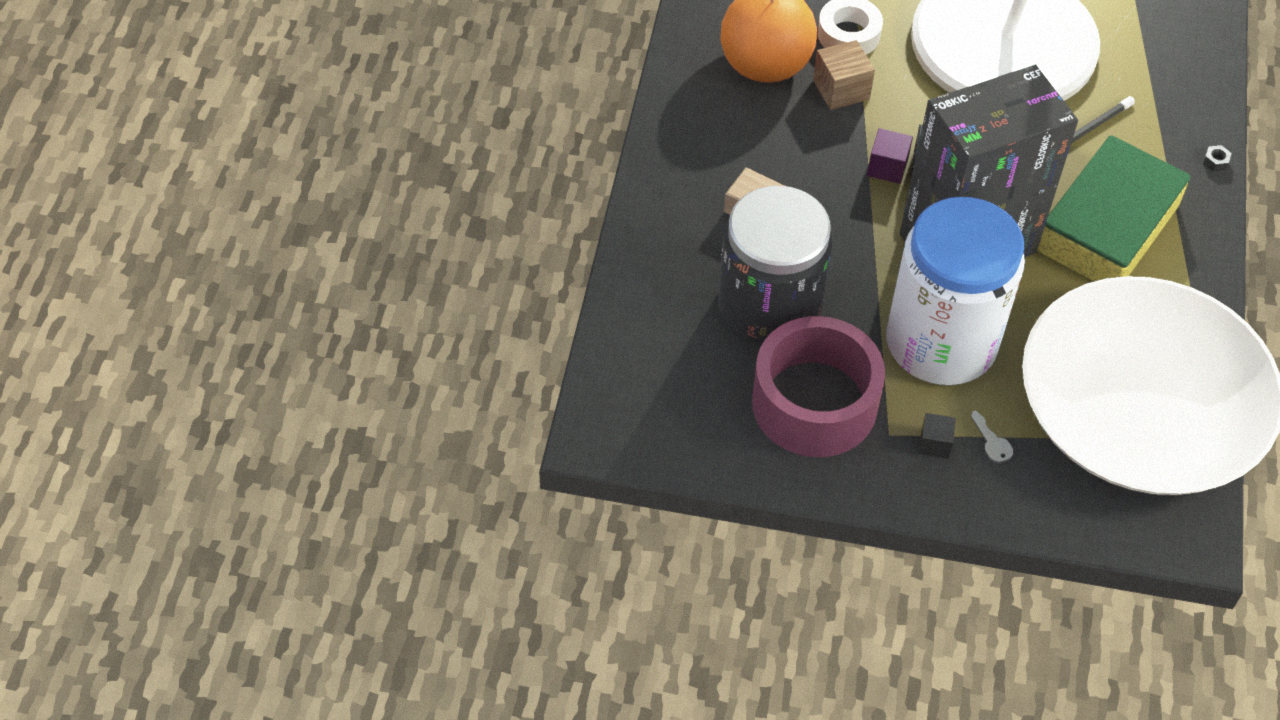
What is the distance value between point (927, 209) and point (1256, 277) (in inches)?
50.90

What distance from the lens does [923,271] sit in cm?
134.8

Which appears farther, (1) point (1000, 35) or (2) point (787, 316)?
(1) point (1000, 35)

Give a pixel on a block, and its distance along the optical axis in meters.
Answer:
[937,435], 1.387 meters

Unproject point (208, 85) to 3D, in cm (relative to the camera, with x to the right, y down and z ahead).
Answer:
(-61.7, -39.3, 266.5)

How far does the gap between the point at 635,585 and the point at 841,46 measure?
855mm

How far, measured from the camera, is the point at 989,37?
1.623 metres

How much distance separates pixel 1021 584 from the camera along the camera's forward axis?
2.238 metres

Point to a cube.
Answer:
(843, 74)

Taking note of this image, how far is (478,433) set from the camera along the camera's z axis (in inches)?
92.32

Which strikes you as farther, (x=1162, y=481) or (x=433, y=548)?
(x=433, y=548)

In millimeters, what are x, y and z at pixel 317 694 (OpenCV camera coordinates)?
(-371, 385, 2144)

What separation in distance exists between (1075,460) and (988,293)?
138 millimetres

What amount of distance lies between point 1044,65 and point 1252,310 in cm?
100.1

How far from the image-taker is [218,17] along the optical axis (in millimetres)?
2740

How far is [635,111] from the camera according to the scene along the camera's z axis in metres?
1.592

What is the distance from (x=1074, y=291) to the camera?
143.8cm

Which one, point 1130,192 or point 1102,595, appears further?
point 1102,595

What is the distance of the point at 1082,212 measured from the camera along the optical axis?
58.60 inches
